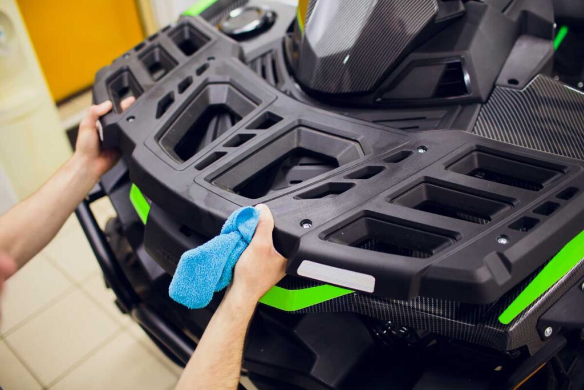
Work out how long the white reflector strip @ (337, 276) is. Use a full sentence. The longest measurement of the white reflector strip @ (337, 276) is around 104 millimeters.
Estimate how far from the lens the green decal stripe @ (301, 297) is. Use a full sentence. The image puts the green decal stripe @ (301, 297) at a depth of 1217 millimeters.
